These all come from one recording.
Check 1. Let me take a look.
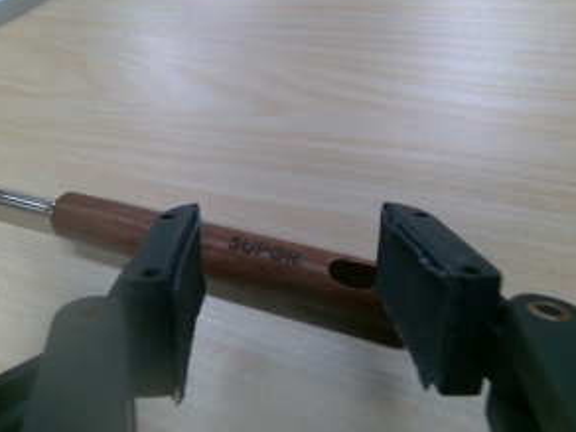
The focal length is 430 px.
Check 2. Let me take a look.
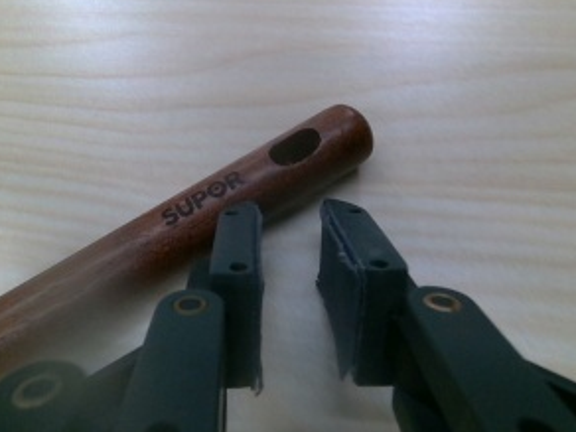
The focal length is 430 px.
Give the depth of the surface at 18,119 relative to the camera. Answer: Close to 13.8 centimetres.
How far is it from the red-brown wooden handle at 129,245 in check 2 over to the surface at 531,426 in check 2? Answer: They're about 8.9 centimetres apart.
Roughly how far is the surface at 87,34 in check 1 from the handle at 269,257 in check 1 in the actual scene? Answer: I get 19.2 centimetres.
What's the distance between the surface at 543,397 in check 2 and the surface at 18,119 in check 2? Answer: Around 15.8 centimetres.
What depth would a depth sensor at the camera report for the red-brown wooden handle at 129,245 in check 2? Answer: Somewhere near 10.6 centimetres.
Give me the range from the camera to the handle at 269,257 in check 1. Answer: 12.7 centimetres, roughly.
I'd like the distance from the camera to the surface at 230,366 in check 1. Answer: Maybe 12.6 centimetres.
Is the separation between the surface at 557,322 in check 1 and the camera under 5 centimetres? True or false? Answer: false
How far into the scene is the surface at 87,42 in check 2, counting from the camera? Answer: It's 15.1 centimetres away.
